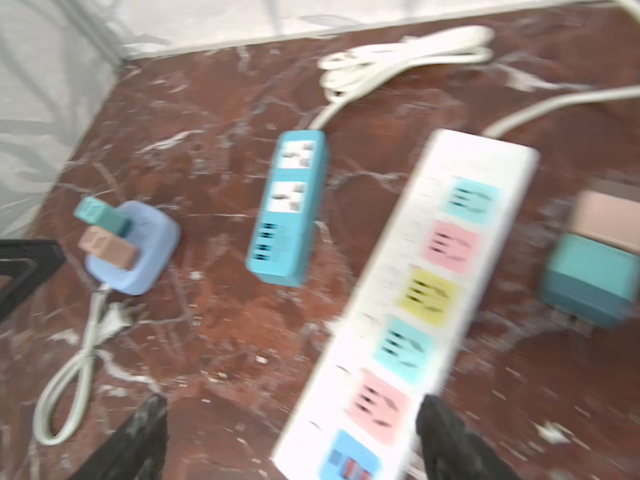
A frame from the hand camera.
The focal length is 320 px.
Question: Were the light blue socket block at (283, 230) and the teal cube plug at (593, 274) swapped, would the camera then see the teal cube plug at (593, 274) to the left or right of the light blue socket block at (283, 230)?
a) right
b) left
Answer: b

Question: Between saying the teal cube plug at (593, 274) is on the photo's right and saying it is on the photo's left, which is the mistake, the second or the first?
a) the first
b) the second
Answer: b

